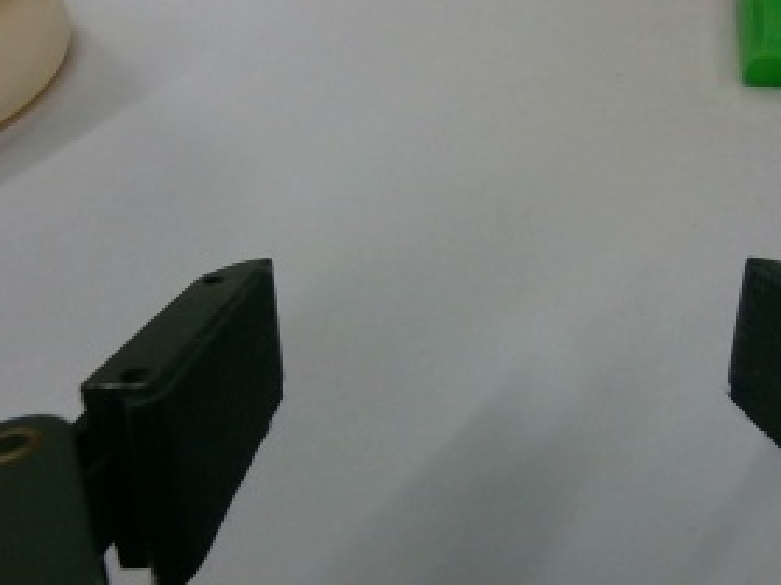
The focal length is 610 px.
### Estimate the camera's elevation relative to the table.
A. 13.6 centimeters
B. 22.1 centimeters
A

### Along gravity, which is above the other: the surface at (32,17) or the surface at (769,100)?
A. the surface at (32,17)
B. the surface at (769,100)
A

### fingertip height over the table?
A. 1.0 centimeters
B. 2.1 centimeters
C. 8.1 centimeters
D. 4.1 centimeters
D

